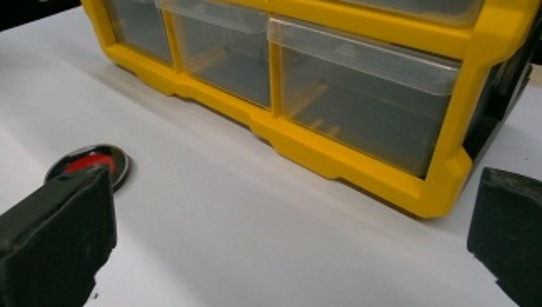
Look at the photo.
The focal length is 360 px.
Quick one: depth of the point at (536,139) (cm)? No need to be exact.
29 centimeters
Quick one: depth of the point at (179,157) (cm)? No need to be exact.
29 centimeters
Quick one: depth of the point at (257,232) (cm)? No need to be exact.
23 centimeters
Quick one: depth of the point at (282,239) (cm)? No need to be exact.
23 centimeters
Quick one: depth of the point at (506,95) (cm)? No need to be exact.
22 centimeters
